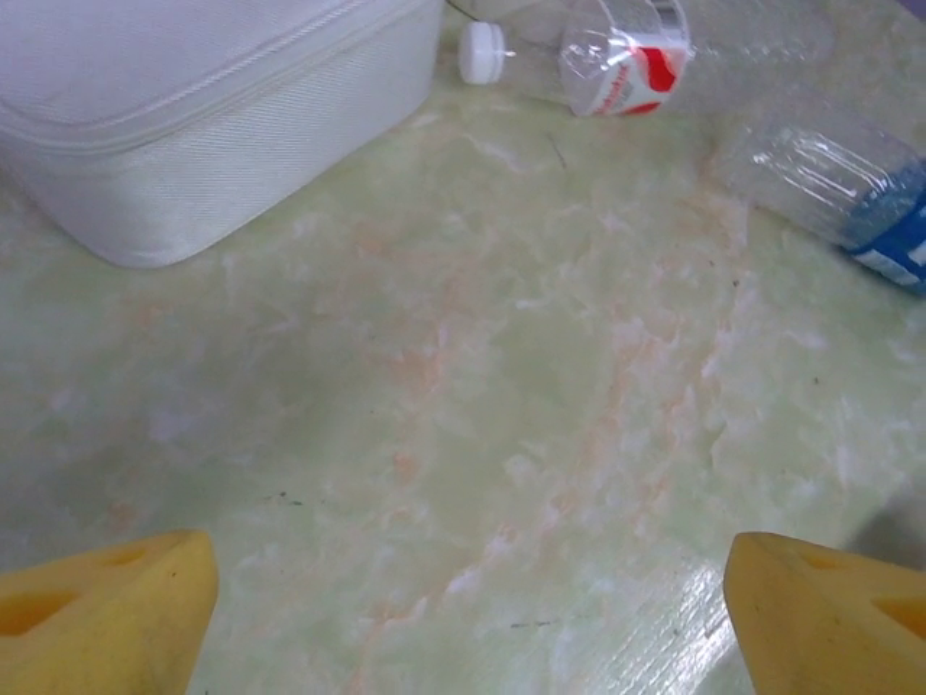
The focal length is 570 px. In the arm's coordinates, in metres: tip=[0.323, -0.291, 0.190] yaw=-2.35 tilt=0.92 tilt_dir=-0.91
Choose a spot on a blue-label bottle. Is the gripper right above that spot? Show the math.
Blue-label bottle: pixel (854, 190)
Spot straight below the gripper: (401, 559)
Gap right in the picture ≈ 0.243 m
Gap up in the picture ≈ 0.202 m
Picture right, in the arm's axes = (cos(yaw), sin(yaw)) = (cos(-2.35), sin(-2.35)) = (-0.703, -0.711)
Picture up, in the arm's axes = (-sin(yaw), cos(yaw)) = (0.711, -0.703)
Move = gap right · picture right + gap up · picture up = 0.243 · (-0.703, -0.711) + 0.202 · (0.711, -0.703) = (-0.027, -0.315) m
New position = tip + move = (0.323, -0.291) + (-0.027, -0.315) = (0.296, -0.606) m
Length of the move = √((-0.027)² + (-0.315)²) = 0.316 m
Lined up (within 0.02 m)? 0.316 ≥ 0.02, so no
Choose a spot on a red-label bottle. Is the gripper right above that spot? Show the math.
Red-label bottle: pixel (622, 65)
Spot straight below the gripper: (401, 559)
Gap right in the picture ≈ 0.103 m
Gap up in the picture ≈ 0.257 m
Picture right, in the arm's axes = (cos(yaw), sin(yaw)) = (cos(-2.35), sin(-2.35)) = (-0.703, -0.711)
Picture up, in the arm's axes = (-sin(yaw), cos(yaw)) = (0.711, -0.703)
Move = gap right · picture right + gap up · picture up = 0.103 · (-0.703, -0.711) + 0.257 · (0.711, -0.703) = (0.110, -0.254) m
New position = tip + move = (0.323, -0.291) + (0.110, -0.254) = (0.433, -0.545) m
Length of the move = √(0.110² + (-0.254)²) = 0.277 m
Lined up (within 0.02 m)? 0.277 ≥ 0.02, so no
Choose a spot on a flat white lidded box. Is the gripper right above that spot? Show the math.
Flat white lidded box: pixel (190, 118)
Spot straight below the gripper: (401, 559)
Gap right in the picture ≈ -0.096 m
Gap up in the picture ≈ 0.153 m
Picture right, in the arm's axes = (cos(yaw), sin(yaw)) = (cos(-2.35), sin(-2.35)) = (-0.703, -0.711)
Picture up, in the arm's axes = (-sin(yaw), cos(yaw)) = (0.711, -0.703)
Move = gap right · picture right + gap up · picture up = -0.096 · (-0.703, -0.711) + 0.153 · (0.711, -0.703) = (0.176, -0.039) m
New position = tip + move = (0.323, -0.291) + (0.176, -0.039) = (0.499, -0.330) m
Length of the move = √(0.176² + (-0.039)²) = 0.180 m
Lined up (within 0.02 m)? 0.180 ≥ 0.02, so no
